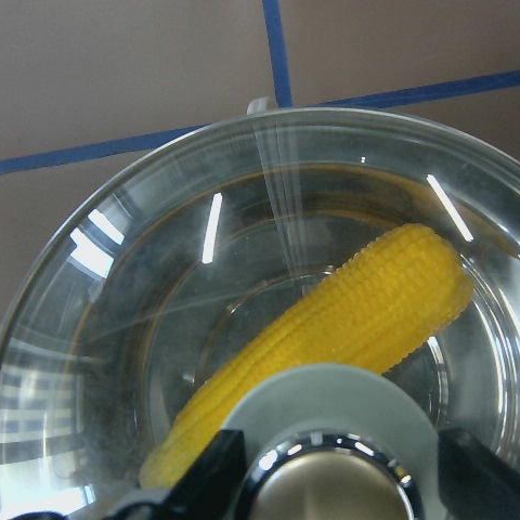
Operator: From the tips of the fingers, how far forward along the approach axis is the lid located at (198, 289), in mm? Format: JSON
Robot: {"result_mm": 109}
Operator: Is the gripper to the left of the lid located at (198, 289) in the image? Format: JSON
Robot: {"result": false}
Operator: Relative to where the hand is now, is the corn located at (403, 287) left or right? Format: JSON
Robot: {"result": "right"}
